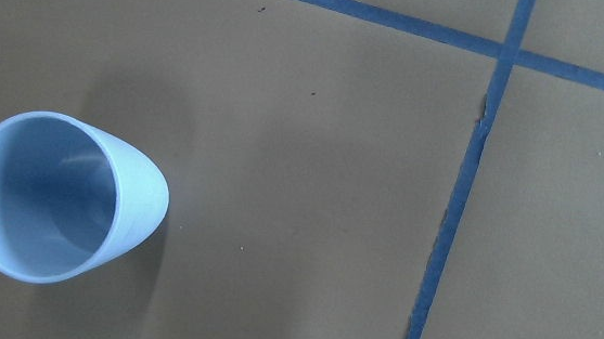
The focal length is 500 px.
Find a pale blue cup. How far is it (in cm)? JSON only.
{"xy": [60, 196], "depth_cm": 30.9}
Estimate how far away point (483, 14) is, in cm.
31.4
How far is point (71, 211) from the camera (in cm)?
31.1
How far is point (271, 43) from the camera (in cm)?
32.4
